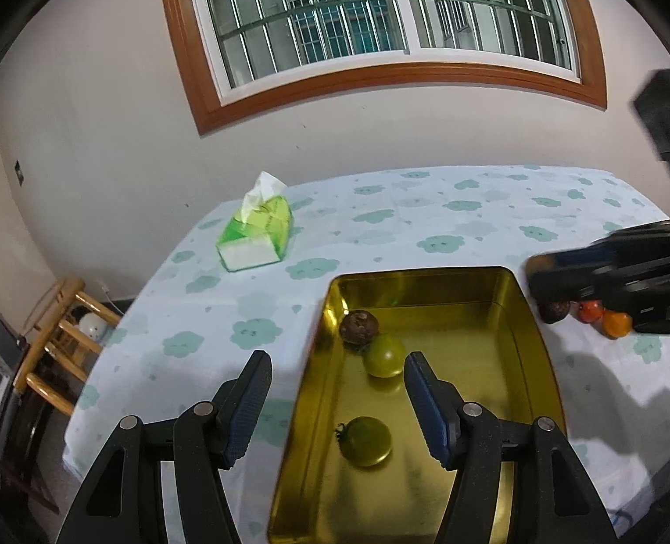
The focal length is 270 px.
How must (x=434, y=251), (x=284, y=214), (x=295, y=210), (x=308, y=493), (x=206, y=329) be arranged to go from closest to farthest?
1. (x=308, y=493)
2. (x=206, y=329)
3. (x=434, y=251)
4. (x=284, y=214)
5. (x=295, y=210)

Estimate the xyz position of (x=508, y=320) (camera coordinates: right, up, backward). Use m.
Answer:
(0.168, -0.045, -0.220)

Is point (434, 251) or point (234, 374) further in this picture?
point (434, 251)

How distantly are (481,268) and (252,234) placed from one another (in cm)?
29.5

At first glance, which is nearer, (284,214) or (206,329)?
(206,329)

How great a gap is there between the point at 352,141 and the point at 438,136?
0.27 meters

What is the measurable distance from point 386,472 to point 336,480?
0.118 feet

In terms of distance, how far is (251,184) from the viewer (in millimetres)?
883

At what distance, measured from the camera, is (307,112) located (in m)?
0.72

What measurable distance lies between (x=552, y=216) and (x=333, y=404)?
454mm

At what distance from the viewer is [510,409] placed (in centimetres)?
15.8

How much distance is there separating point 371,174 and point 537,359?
548mm

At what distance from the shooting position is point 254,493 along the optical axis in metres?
0.15

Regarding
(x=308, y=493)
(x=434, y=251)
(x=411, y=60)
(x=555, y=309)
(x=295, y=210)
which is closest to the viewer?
(x=308, y=493)

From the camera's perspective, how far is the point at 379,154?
2.552 ft

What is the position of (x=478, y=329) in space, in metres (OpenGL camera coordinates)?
(0.136, -0.053, -0.227)

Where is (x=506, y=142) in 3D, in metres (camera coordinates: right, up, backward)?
(0.552, 0.429, -0.673)

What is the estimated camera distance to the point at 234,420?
0.07m

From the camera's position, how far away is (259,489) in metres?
0.15

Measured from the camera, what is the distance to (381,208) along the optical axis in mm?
460

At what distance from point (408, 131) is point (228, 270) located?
660 mm

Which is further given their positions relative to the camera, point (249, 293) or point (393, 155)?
point (393, 155)

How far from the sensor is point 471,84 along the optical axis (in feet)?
1.95
